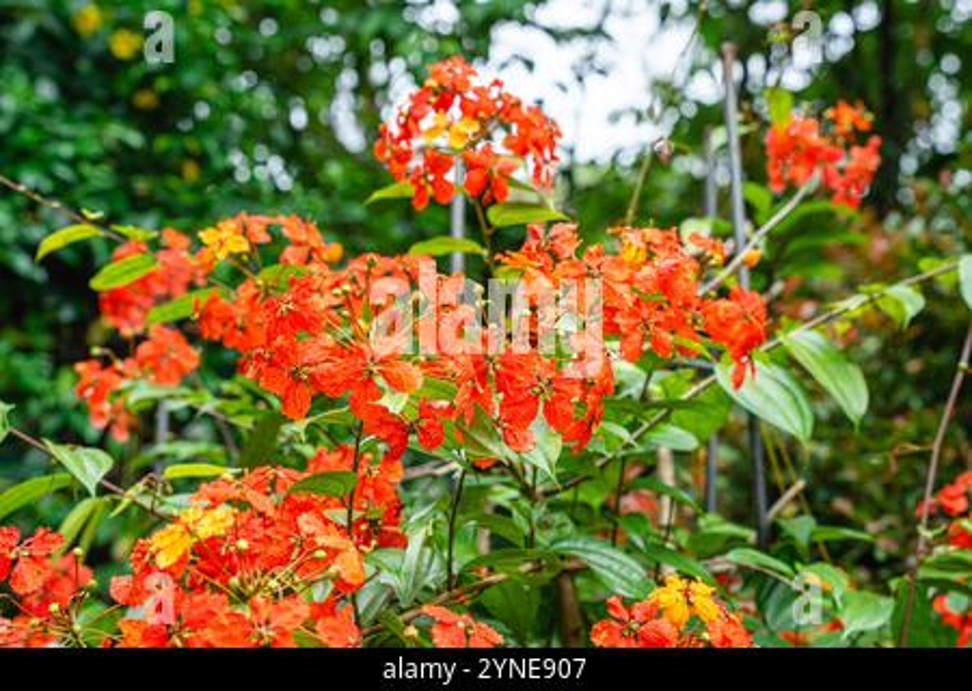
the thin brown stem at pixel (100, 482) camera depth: 99.9 centimetres
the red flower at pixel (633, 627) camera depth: 88.2 centimetres
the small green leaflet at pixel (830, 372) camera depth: 110.4 centimetres
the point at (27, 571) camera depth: 87.4 centimetres
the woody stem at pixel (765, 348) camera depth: 114.4 centimetres
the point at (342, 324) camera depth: 88.9 centimetres
